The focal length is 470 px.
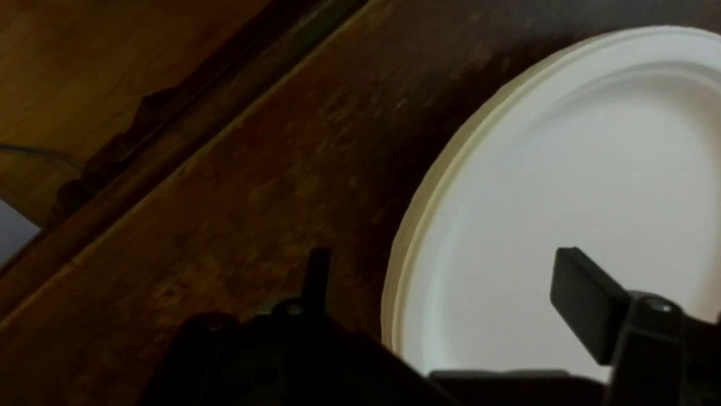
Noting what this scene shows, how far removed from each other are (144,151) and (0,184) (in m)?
0.95

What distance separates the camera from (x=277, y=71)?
193 millimetres

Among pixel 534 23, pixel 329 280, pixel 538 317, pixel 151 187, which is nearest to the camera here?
pixel 329 280

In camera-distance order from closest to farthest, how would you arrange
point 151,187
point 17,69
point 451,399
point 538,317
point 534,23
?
point 451,399 < point 151,187 < point 534,23 < point 538,317 < point 17,69

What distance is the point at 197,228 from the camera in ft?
0.66

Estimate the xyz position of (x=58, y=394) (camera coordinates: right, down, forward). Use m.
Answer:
(-0.136, 0.086, 0.209)

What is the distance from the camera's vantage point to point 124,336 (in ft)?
0.68

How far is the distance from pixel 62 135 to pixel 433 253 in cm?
95.5

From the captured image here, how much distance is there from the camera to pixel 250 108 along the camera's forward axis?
0.625ft

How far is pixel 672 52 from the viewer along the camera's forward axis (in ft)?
0.68

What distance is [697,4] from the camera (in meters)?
0.24

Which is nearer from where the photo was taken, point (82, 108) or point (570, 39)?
point (570, 39)

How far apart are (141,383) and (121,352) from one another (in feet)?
0.07

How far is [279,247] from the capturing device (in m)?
0.21

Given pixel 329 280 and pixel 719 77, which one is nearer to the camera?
pixel 329 280

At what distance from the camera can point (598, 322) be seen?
0.13 metres

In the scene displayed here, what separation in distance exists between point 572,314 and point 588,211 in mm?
119

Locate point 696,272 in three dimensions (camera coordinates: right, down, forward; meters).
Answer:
(0.203, 0.042, 0.283)

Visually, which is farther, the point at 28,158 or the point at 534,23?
the point at 28,158

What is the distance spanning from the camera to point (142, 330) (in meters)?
0.21

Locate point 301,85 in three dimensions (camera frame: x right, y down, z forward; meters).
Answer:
(-0.024, -0.048, 0.193)

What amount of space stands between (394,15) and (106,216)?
0.14 m

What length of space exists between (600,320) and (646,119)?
150 millimetres
